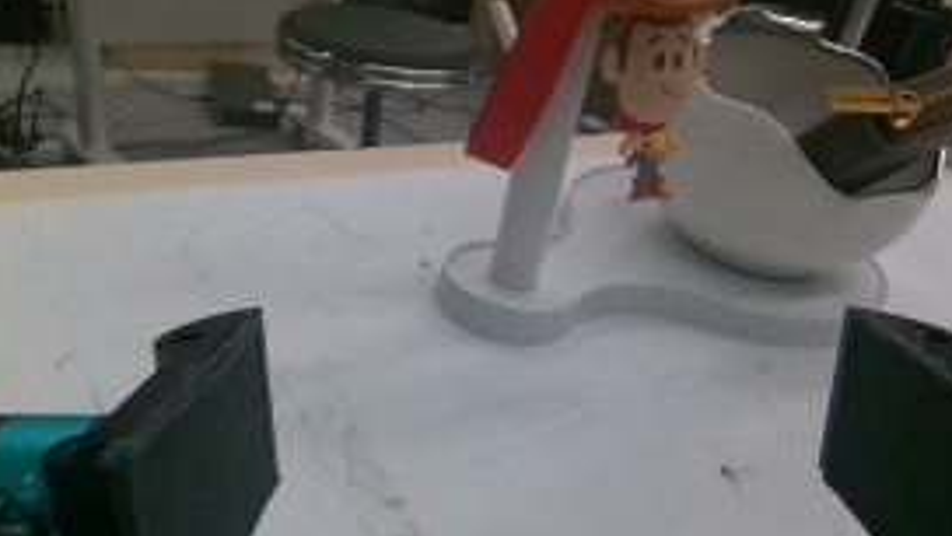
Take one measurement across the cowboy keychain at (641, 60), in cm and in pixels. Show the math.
Real size ~ 3.2 cm
Edges: (605, 50), (699, 77)
Size in pixels = sqrt((699 - 605)**2 + (77 - 50)**2) = 98 px
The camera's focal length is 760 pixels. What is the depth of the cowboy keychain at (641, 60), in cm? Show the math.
Distance from the camera = focal length * real size / size in pixels = 760 * 3.2 / 98 = 24.8 cm
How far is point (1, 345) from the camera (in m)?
0.241
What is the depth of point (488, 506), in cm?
22.5
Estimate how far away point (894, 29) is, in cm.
310.6
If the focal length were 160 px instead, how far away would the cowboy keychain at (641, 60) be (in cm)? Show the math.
Distance from the camera = focal length * real size / size in pixels = 160 * 3.2 / 98 = 5.2 cm
